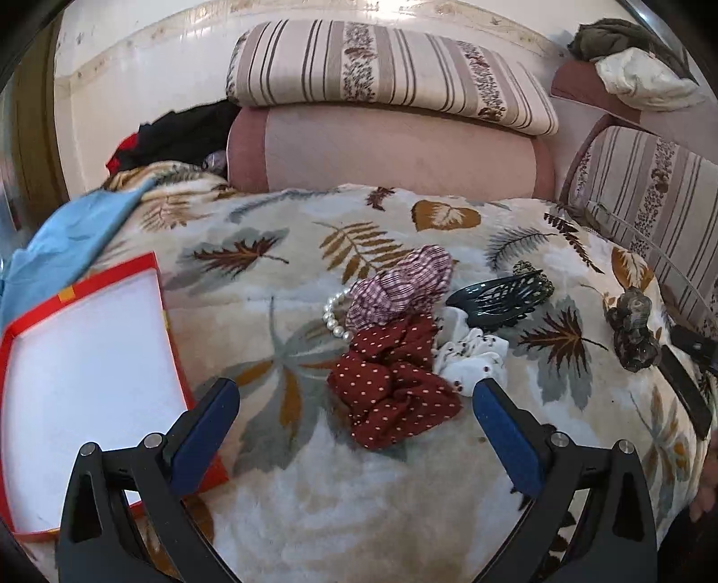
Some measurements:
Measured in 3D, the distance from the point at <294, 93> to the point at <344, 317> is 17.5 inches.
The point at <428, 346> and the point at <488, 95> are 21.8 inches apart.
The point at <496, 118> and the point at <428, 346> differ in depth, and the closer of them is the point at <428, 346>.
